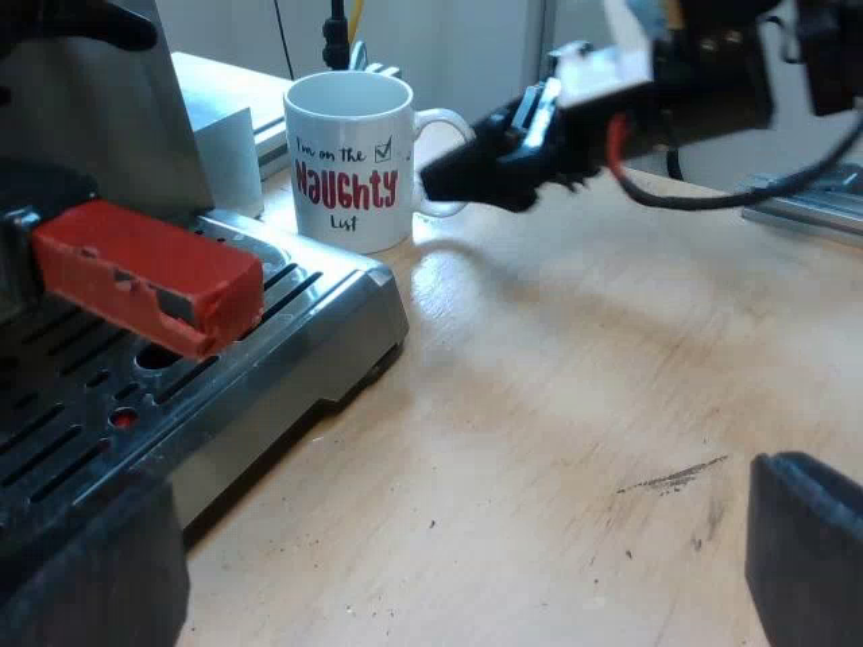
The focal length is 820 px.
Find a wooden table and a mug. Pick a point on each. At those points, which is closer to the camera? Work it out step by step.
Wooden table: at (580, 405), depth ~ 42.8 cm
Mug: at (348, 162), depth ~ 49.8 cm
Compare the depths: 42.8 < 49.8
Answer: wooden table
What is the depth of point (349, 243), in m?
0.538
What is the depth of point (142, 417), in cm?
32.9
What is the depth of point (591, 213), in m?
0.599
